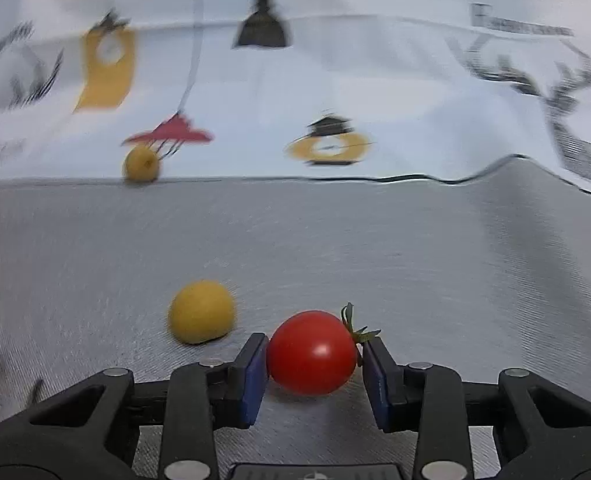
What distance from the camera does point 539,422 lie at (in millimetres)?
65

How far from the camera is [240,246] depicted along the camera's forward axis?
0.798 ft

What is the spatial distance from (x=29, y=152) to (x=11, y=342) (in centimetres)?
24.5

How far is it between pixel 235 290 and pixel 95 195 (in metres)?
0.15

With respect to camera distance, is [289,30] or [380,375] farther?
[289,30]

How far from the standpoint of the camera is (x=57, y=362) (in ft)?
0.58

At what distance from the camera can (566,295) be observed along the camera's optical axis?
7.51 inches

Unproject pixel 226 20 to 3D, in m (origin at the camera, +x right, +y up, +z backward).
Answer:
(-0.076, 0.236, -0.424)

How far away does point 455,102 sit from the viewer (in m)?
0.38

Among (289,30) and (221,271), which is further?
(289,30)

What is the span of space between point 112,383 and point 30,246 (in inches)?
8.33

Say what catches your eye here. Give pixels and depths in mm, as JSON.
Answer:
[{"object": "bright red cherry tomato", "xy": [313, 351], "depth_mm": 129}]

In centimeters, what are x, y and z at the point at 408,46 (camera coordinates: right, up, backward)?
(11.6, 20.2, -41.2)

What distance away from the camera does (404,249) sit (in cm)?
23.5

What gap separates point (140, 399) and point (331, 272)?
148 millimetres

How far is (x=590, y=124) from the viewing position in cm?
36.5

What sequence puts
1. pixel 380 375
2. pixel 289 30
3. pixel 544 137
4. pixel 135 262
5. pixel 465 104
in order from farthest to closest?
1. pixel 289 30
2. pixel 465 104
3. pixel 544 137
4. pixel 135 262
5. pixel 380 375

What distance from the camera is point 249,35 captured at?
0.43m
